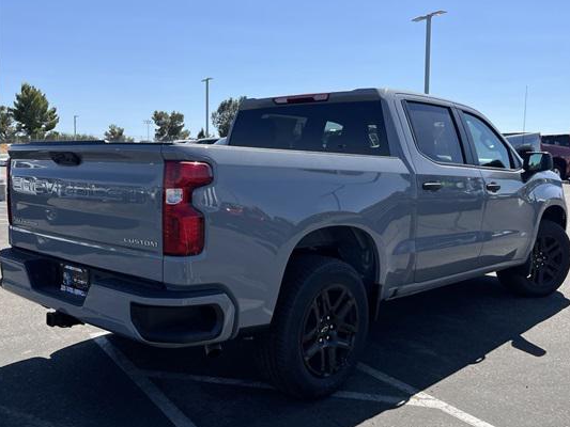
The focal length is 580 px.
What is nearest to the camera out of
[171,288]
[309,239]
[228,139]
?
[171,288]

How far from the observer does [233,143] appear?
5.15 metres

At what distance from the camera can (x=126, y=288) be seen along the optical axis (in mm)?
2892

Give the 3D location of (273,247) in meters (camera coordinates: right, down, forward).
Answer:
(-0.06, 0.18, 3.11)

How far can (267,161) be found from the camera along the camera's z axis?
3101 mm

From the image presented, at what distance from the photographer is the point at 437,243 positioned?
173 inches

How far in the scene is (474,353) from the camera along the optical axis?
4.47 metres

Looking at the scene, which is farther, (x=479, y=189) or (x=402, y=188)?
(x=479, y=189)

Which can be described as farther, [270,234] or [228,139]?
[228,139]

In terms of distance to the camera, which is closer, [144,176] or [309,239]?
[144,176]

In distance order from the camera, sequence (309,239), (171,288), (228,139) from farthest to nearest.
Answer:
1. (228,139)
2. (309,239)
3. (171,288)

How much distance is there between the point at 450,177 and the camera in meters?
4.48

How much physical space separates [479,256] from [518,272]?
1.38m

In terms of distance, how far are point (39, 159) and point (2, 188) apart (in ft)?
45.9

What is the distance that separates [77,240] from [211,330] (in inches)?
40.3

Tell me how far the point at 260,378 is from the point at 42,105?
63964mm

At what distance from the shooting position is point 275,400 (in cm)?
355

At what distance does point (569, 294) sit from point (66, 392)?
5349mm

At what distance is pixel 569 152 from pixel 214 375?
21.6m

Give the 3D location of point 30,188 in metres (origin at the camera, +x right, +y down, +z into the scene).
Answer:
(-1.65, -0.16, 3.70)

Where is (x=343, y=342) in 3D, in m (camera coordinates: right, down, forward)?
(0.38, 0.82, 3.69)

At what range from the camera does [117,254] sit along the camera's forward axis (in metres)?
3.04

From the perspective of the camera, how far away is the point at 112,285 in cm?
296
